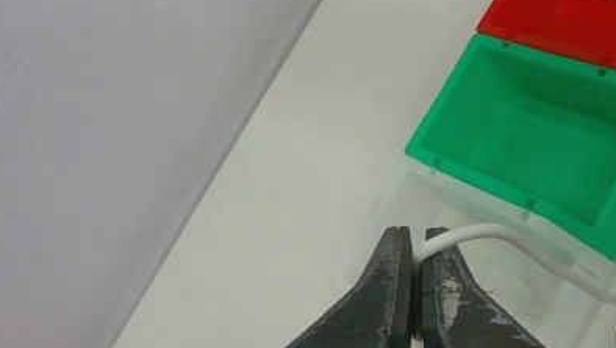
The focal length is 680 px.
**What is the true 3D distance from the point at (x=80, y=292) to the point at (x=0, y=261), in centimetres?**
It's about 9.2 centimetres.

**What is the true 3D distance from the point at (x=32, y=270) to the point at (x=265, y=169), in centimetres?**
It's about 24.4 centimetres.

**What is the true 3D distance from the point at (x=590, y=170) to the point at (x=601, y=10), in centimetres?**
It's about 15.8 centimetres.

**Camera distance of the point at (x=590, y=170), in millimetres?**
522 millimetres.

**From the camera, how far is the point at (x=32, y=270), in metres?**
Its depth is about 0.717 metres.

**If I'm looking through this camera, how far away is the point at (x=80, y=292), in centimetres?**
Depth: 75.8 centimetres.

